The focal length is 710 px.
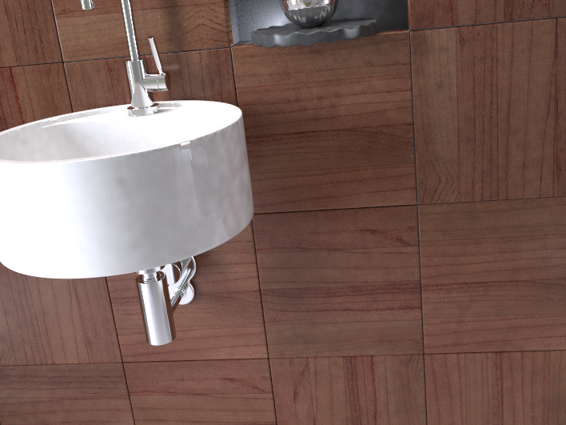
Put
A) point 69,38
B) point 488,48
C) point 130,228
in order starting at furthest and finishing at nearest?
point 69,38, point 488,48, point 130,228

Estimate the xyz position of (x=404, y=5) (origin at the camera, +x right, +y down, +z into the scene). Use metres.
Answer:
(0.23, -0.39, 1.31)

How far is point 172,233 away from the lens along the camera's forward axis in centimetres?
99

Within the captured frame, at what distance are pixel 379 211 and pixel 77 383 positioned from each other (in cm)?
76

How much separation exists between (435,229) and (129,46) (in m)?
0.65

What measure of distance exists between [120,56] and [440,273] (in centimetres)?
72

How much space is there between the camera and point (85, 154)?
4.19ft

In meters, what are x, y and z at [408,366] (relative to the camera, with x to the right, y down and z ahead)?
(0.25, 0.31, 1.44)

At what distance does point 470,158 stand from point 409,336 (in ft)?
1.24

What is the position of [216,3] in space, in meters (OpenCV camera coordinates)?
(-0.12, -0.37, 1.24)

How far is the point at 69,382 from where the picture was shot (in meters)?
1.55

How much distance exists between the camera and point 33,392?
5.15 feet

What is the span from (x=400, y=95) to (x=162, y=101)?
0.43m

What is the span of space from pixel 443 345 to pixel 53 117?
86 cm

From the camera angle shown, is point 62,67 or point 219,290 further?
point 219,290

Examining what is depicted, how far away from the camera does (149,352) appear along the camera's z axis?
4.92ft

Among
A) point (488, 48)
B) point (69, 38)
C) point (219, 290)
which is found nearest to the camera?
point (488, 48)

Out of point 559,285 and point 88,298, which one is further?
point 88,298

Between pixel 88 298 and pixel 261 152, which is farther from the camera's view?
pixel 88 298

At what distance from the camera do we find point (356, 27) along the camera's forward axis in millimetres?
1150

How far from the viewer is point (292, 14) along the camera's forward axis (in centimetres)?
118

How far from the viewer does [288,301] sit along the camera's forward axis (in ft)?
4.66

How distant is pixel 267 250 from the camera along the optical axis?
1389 mm
